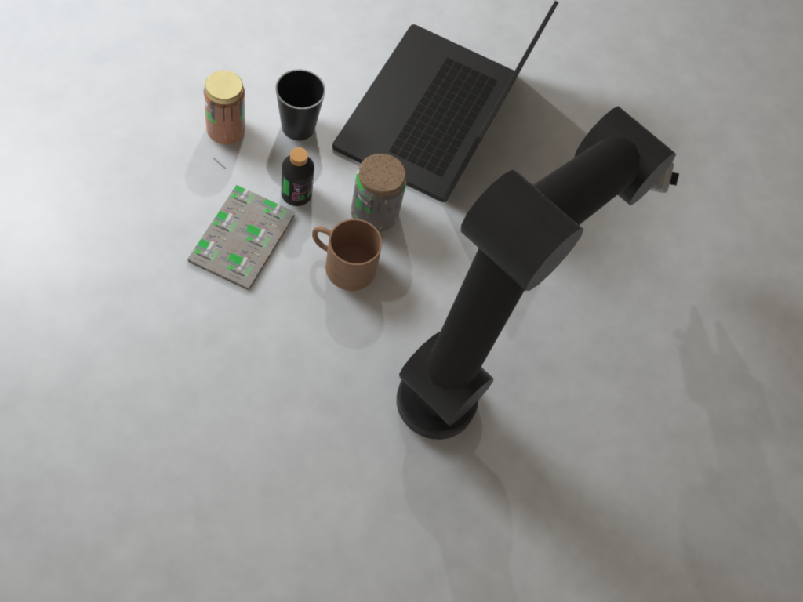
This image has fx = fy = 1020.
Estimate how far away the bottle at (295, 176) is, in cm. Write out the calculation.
True size ~ 5.4 cm
Edge pixels: (281, 176), (312, 177)
Size in pixels = sqrt((312 - 281)**2 + (177 - 176)**2) = 31 px
Depth = focal length * true size / size in pixels = 1020 * 5.4 / 31 = 177.7 cm
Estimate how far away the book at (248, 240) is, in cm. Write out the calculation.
True size ~ 12.0 cm
Edge pixels: (213, 219), (270, 254)
Size in pixels = sqrt((270 - 213)**2 + (254 - 219)**2) = 67 px
Depth = focal length * true size / size in pixels = 1020 * 12.0 / 67 = 182.7 cm
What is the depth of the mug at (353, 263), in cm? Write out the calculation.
True size ~ 12.0 cm
Edge pixels: (343, 221), (359, 289)
Size in pixels = sqrt((359 - 343)**2 + (289 - 221)**2) = 70 px
Depth = focal length * true size / size in pixels = 1020 * 12.0 / 70 = 174.9 cm
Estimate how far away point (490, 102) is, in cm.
198.6
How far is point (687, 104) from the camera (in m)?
2.063
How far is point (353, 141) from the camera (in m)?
1.903
